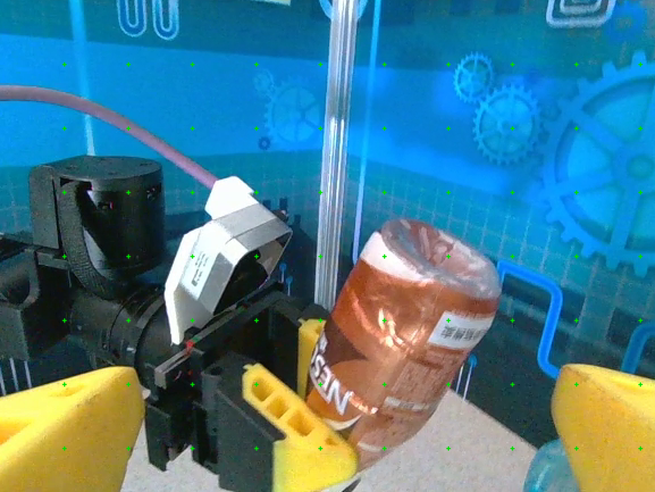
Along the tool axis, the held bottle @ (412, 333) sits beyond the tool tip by 57 millimeters.
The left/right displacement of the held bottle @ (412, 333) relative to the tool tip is 24 millimeters to the right.
